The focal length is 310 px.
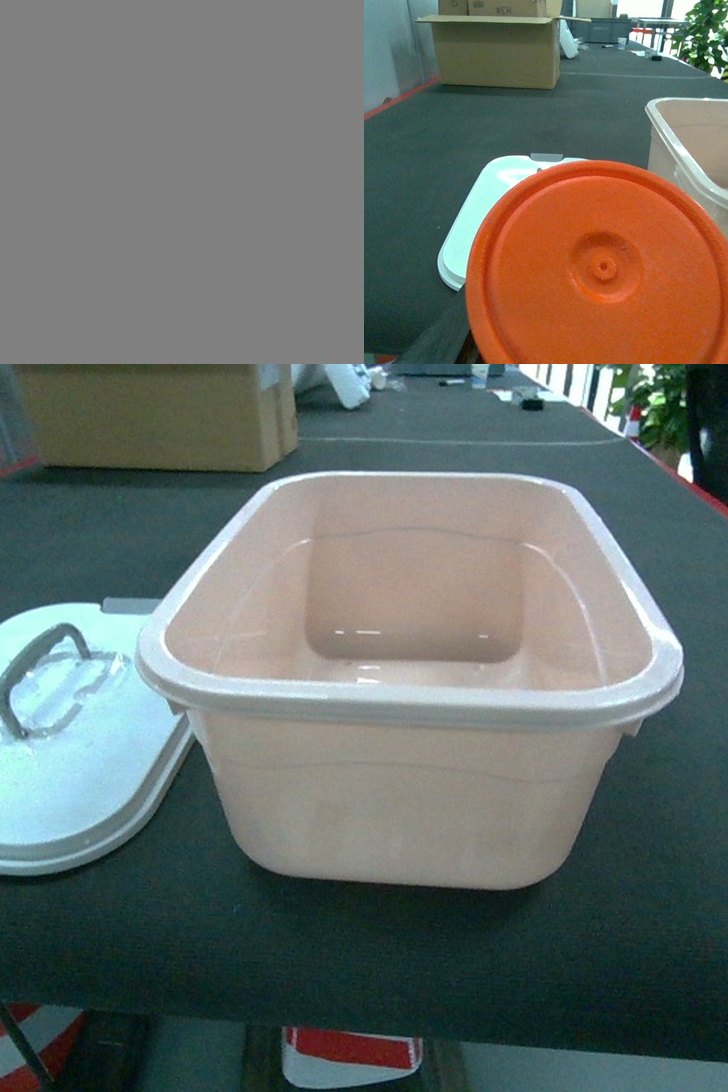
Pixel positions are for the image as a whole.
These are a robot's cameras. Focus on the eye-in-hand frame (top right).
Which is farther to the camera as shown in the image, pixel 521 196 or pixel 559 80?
pixel 559 80

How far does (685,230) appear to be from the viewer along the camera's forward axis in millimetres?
65

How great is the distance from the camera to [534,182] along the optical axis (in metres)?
0.067

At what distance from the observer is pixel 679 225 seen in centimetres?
6.5

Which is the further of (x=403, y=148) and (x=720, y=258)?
(x=403, y=148)

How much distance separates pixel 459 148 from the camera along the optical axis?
2.332ft

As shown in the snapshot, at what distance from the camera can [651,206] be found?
0.216 ft

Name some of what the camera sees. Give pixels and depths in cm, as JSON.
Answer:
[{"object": "capacitor", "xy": [604, 265], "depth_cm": 6.6}]

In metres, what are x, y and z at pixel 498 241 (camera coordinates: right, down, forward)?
(-0.010, 0.013, 0.065)

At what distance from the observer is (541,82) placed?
1.185 metres

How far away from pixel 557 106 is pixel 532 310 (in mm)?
980

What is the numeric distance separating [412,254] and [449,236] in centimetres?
5.2

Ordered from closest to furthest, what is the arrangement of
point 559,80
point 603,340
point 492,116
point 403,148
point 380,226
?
point 603,340 < point 380,226 < point 403,148 < point 492,116 < point 559,80

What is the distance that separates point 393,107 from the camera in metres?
0.978

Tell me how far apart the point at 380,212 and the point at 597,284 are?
1.643 ft

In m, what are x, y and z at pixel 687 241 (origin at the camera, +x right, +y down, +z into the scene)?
(0.030, 0.013, 0.064)

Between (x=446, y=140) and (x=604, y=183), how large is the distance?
73.7cm

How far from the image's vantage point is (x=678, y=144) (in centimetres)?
34.4
